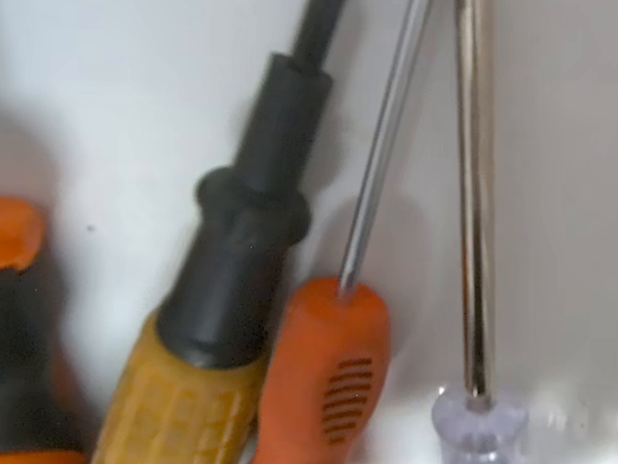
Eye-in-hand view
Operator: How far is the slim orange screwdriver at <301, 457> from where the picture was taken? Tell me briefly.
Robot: Approximately 3.6 inches.
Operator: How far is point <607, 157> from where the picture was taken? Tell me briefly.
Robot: Approximately 2.9 inches.
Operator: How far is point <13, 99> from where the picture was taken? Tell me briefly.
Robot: Approximately 3.9 inches.
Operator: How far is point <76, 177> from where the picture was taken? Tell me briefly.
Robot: Approximately 4.0 inches.
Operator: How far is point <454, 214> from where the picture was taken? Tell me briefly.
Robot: Approximately 3.4 inches.
